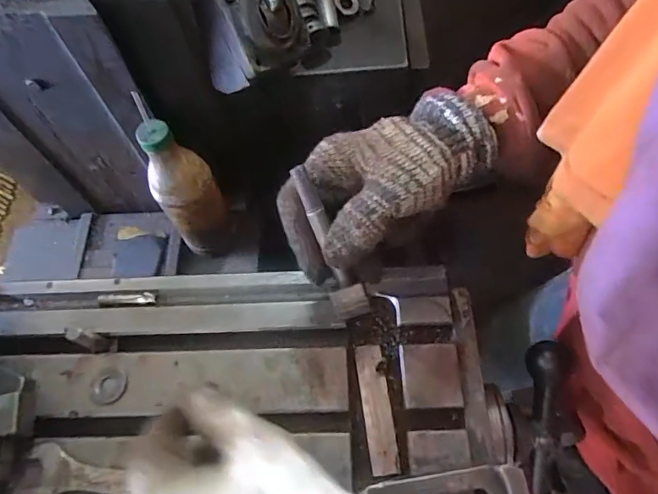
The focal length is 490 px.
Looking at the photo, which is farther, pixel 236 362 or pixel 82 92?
pixel 82 92

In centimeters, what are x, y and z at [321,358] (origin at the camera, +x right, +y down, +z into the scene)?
(-0.6, 8.8, 38.7)

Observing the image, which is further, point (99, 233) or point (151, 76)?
point (99, 233)

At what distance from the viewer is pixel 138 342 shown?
0.402 meters

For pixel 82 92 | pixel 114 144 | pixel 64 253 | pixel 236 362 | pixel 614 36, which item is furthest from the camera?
pixel 64 253

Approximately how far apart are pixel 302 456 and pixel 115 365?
0.668ft

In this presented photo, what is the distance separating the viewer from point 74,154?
55.6 centimetres

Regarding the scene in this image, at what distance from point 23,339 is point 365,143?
322 millimetres

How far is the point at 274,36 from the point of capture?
1.480 ft

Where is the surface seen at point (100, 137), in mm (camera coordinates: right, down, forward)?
(-247, -119, 529)

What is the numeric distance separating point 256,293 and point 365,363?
11.0 centimetres

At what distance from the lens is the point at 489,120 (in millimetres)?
332

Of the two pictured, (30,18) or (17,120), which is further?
(17,120)

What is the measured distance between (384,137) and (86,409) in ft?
1.005

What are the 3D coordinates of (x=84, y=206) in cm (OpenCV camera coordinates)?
(-32.6, -5.4, 65.0)

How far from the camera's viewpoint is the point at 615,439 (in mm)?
403

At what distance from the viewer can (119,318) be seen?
0.409m

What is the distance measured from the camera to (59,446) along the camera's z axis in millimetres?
365

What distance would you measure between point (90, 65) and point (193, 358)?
277 millimetres

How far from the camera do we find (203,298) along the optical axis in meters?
0.417

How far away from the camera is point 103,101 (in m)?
0.479

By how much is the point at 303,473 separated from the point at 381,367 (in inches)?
6.47

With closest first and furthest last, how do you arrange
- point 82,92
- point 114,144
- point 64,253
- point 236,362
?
point 236,362 < point 82,92 < point 114,144 < point 64,253
